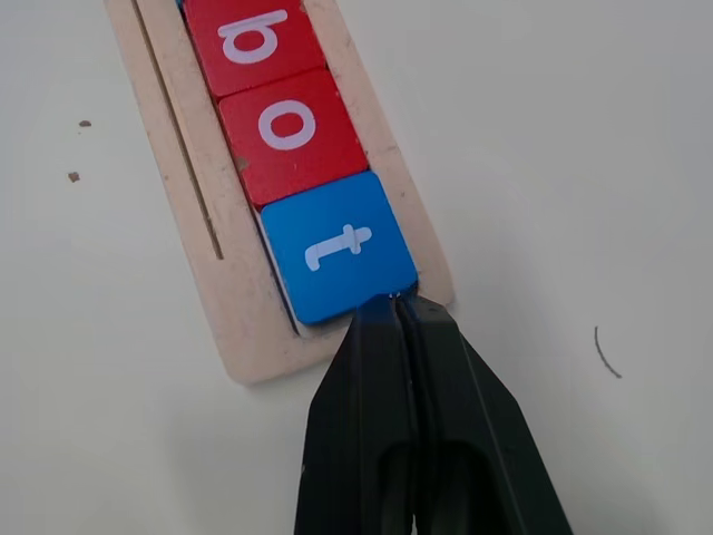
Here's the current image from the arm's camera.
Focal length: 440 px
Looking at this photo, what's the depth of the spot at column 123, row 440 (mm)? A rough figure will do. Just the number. 113
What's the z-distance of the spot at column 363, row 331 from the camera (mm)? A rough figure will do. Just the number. 75
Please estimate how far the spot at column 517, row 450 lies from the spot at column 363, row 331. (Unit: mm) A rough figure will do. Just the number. 30
